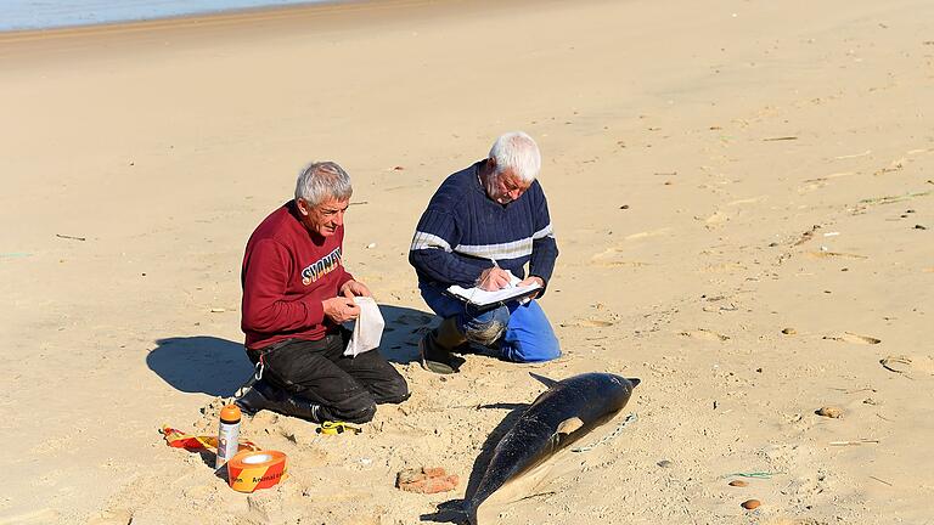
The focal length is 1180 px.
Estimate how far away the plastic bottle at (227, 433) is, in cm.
550.8
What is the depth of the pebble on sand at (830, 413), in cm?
562.1
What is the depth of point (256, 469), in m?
5.328
